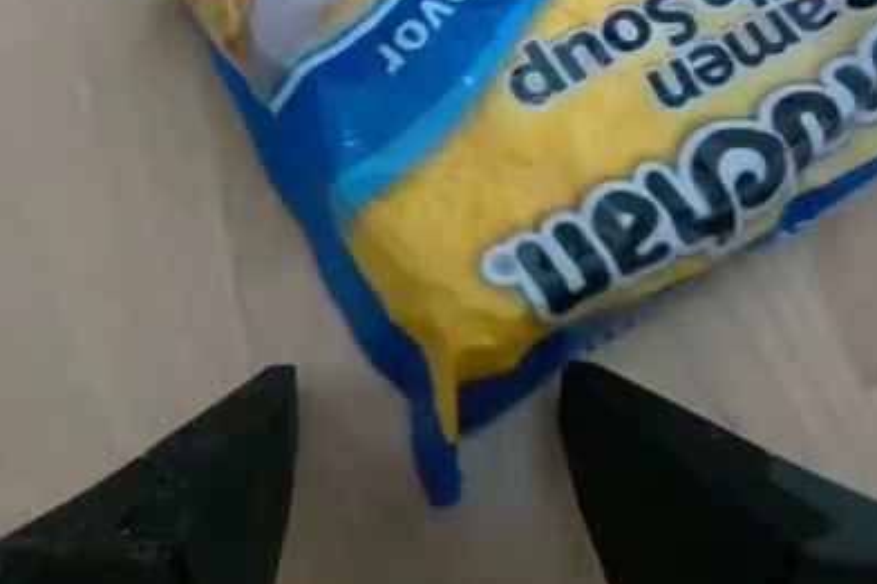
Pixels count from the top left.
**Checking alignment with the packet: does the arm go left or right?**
right

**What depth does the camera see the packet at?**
9.6 cm

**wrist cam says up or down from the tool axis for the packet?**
up

